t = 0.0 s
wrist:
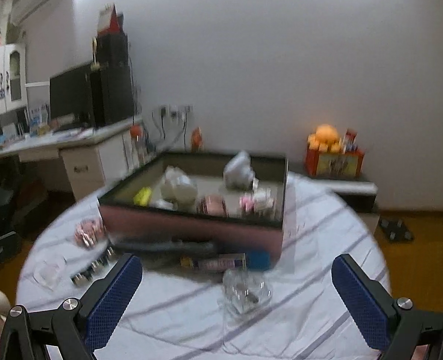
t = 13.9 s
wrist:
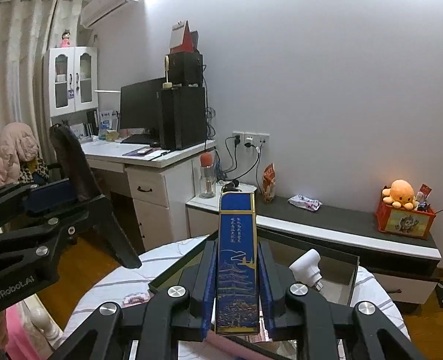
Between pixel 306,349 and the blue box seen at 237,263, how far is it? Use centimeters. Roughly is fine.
5 cm
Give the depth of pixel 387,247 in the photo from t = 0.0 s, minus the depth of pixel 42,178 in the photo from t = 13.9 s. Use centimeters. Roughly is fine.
-46 cm
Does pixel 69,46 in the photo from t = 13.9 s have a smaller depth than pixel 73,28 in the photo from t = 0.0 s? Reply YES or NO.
NO
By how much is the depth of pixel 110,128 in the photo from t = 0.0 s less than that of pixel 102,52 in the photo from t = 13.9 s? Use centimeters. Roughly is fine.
71 cm
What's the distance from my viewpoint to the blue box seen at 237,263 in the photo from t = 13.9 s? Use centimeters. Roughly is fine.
10 cm
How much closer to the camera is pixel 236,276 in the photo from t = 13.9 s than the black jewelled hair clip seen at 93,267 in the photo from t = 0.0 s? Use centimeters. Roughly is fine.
15 cm
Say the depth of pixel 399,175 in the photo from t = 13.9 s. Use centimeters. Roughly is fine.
100 cm
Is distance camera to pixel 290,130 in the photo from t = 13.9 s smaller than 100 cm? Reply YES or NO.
NO
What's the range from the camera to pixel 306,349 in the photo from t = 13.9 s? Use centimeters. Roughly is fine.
5 cm
